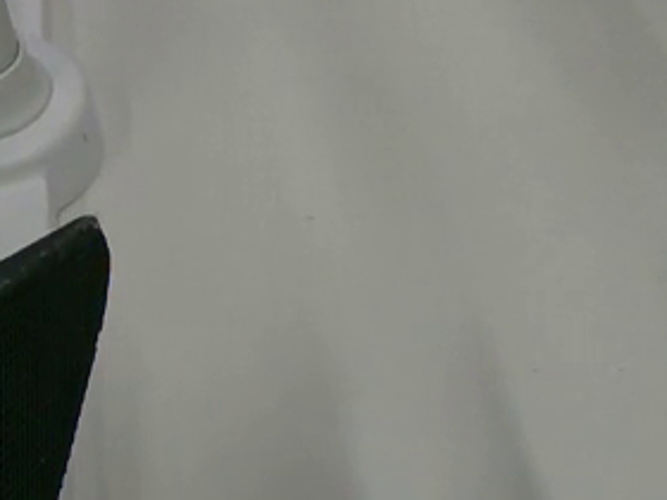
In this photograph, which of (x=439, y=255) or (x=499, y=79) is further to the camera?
(x=499, y=79)

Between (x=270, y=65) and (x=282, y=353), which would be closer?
(x=282, y=353)

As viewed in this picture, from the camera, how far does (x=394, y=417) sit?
0.845 ft

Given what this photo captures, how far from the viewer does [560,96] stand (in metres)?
0.32

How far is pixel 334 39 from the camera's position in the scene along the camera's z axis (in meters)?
0.33

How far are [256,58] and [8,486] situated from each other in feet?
0.76

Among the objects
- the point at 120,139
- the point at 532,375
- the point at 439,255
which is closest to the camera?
the point at 532,375

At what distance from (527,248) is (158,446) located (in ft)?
0.40

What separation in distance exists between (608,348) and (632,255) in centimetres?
3.4

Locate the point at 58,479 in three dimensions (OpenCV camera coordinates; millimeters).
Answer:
(-37, 31, 136)

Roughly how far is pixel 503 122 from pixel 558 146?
0.02 meters

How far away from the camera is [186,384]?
263mm

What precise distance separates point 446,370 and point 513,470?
0.106 feet

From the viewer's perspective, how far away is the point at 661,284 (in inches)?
10.98

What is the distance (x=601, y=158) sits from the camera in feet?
1.00

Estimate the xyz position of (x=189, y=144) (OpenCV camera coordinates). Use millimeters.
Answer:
(-46, -35, 308)

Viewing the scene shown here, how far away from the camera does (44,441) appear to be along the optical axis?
5.08 inches

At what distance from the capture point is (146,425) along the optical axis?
25.7 centimetres

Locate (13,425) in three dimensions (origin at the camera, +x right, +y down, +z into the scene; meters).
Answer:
(-0.038, 0.021, 0.119)

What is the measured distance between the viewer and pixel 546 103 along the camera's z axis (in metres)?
0.32

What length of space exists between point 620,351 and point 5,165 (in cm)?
18.2

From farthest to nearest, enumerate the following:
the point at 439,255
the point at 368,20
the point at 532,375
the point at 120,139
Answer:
the point at 368,20 → the point at 120,139 → the point at 439,255 → the point at 532,375

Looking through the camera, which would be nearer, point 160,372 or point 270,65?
point 160,372
